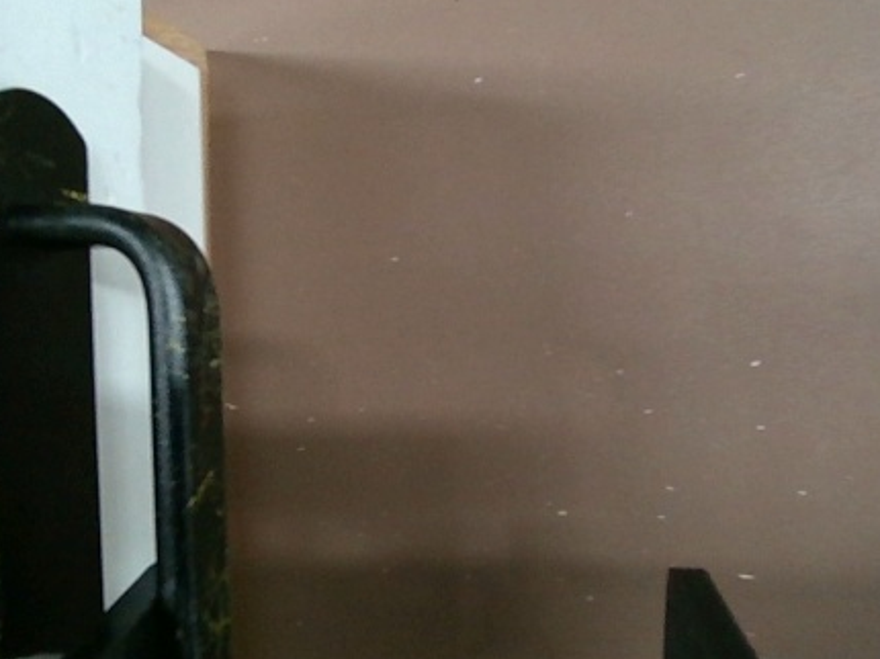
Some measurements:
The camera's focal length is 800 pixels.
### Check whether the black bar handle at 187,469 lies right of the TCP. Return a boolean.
false

